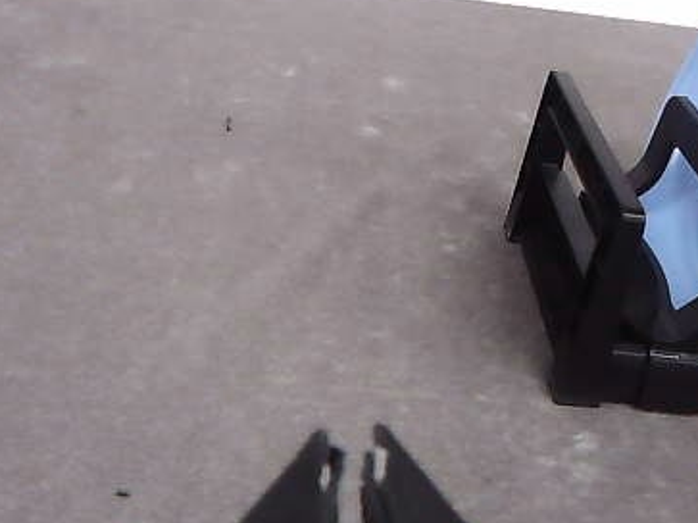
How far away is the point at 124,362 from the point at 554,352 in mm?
155

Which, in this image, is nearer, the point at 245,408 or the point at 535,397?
the point at 245,408

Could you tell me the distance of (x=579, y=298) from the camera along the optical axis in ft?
0.987

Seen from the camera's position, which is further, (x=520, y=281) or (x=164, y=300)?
(x=520, y=281)

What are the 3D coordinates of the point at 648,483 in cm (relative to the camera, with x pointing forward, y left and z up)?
(28.8, -9.8, -7.3)

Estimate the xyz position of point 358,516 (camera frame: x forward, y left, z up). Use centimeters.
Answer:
(11.0, -0.1, -3.2)

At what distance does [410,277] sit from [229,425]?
0.116 meters

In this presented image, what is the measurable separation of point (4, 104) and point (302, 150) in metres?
0.156

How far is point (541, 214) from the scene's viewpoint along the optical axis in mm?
377

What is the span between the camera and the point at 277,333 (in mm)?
325

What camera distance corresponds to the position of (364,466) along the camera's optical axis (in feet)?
0.363

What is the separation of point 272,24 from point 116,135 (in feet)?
0.688

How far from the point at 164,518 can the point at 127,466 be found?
0.074 ft

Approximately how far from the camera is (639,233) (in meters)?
0.277

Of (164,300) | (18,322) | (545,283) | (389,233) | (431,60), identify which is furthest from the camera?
(431,60)

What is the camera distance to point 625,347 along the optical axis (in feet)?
1.027

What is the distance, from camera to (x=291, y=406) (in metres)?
0.294

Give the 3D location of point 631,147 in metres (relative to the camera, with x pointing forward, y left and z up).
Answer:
(0.510, -0.165, 0.067)

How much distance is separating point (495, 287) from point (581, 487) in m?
0.109

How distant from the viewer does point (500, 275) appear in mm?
380

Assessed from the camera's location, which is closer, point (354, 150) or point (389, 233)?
point (389, 233)

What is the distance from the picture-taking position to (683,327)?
0.313 m

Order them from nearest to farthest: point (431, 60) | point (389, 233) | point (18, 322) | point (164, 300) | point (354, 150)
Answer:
1. point (18, 322)
2. point (164, 300)
3. point (389, 233)
4. point (354, 150)
5. point (431, 60)
